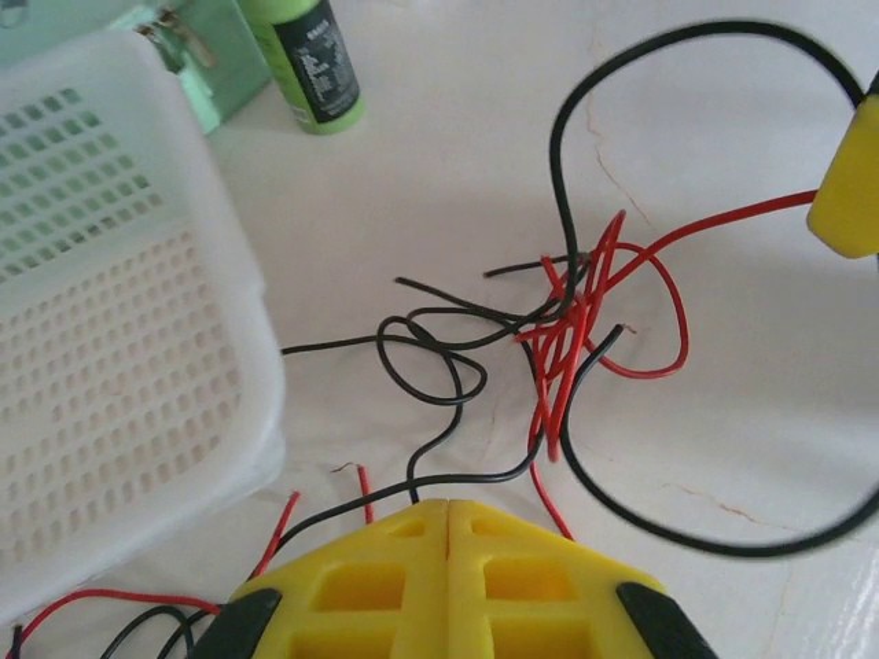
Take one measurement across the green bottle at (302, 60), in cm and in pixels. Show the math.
True size ≈ 4.6 cm
Endpoints: (273, 72), (343, 44)
Size in pixels = √((343 − 273)² + (72 − 44)²) = 75 px
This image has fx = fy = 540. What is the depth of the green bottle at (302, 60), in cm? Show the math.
Distance = focal length × true size / size in pixels = 540 × 4.6 / 75 = 33.1 cm
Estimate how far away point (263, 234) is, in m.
0.335
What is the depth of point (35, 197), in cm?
30.5
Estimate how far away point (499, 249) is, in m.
0.303
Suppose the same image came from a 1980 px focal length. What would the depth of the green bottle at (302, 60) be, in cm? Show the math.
Distance = focal length × true size / size in pixels = 1980 × 4.6 / 75 = 121.4 cm
